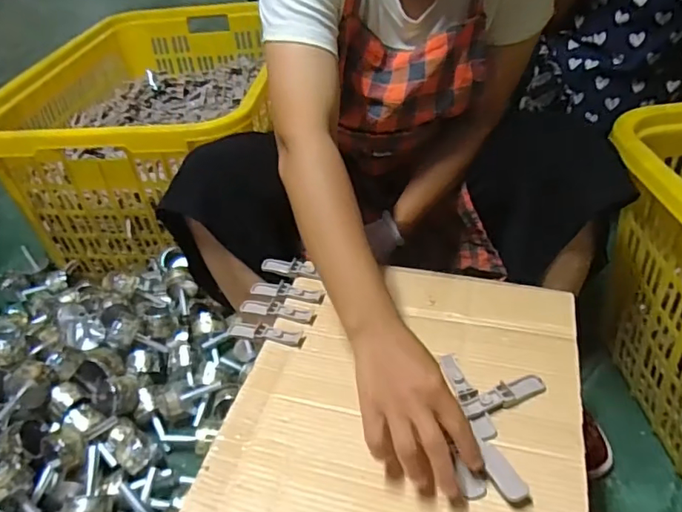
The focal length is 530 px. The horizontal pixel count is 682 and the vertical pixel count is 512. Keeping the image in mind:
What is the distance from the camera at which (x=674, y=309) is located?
70.9 cm

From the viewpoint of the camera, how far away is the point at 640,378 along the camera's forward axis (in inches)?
33.13

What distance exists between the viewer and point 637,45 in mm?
956

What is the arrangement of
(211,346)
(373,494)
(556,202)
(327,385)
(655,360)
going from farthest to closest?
(211,346) → (655,360) → (556,202) → (327,385) → (373,494)

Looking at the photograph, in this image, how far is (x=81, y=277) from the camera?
3.833 feet

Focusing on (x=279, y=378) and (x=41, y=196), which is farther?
(x=41, y=196)

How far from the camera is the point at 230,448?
1.715 feet

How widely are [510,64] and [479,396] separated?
1.445ft

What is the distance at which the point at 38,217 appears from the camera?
1.077 m

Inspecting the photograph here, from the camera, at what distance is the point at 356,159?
79.2 centimetres

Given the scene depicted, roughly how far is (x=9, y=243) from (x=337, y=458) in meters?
1.301

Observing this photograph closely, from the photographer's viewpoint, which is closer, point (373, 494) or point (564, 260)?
point (373, 494)

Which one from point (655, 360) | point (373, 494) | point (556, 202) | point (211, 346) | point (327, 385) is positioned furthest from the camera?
point (211, 346)

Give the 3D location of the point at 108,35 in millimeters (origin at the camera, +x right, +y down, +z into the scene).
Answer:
(-653, -617, 1459)

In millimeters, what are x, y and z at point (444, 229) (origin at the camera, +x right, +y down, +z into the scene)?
(168, -43, 876)

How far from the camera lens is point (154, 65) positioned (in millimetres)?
1586

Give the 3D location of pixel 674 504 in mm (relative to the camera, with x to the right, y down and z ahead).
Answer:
(459, 342, 756)

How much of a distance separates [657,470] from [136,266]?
100.7 cm

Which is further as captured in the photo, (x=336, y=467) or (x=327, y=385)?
(x=327, y=385)

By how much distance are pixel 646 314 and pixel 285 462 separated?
574 millimetres

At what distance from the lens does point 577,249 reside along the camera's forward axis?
71.8 centimetres

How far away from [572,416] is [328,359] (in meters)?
0.256

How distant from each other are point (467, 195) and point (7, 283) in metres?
1.012
